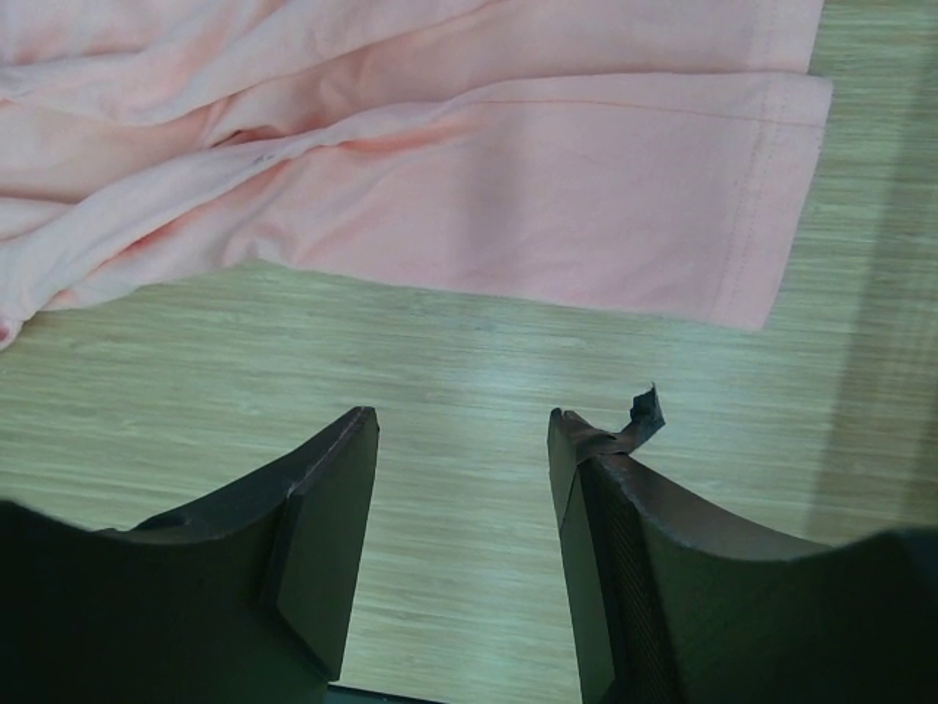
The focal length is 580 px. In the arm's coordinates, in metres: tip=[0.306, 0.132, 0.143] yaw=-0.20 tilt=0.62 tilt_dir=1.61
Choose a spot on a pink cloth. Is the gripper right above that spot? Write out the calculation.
Pink cloth: at (584, 153)
Where the gripper would land: (510, 316)
Error right in the picture ~ 0.030 m
Error up in the picture ~ 0.073 m
Picture right, in the arm's axes = (cos(yaw), sin(yaw)) = (cos(-0.20), sin(-0.20)) = (0.980, -0.199)
Picture up, in the arm's axes = (-sin(yaw), cos(yaw)) = (0.199, 0.980)
Move = error right * picture right + error up * picture up = 0.030 * (0.980, -0.199) + 0.073 * (0.199, 0.980) = (0.044, 0.066) m
New position = tip + move = (0.306, 0.132) + (0.044, 0.066) = (0.350, 0.198) m
Distance to move = sqrt(0.044**2 + 0.066**2) = 0.079 m
Lined up (within 0.02 m)? 0.079 >= 0.02, so no
